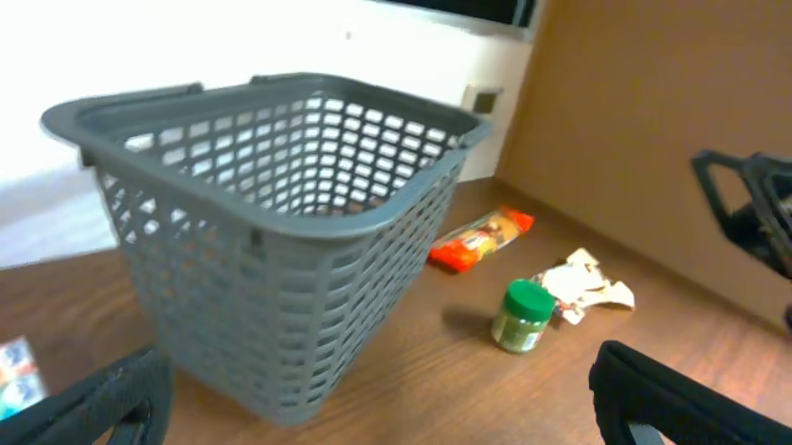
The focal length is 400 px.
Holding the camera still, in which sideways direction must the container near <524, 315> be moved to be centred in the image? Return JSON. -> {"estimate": "left"}
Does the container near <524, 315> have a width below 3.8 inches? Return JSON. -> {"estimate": true}
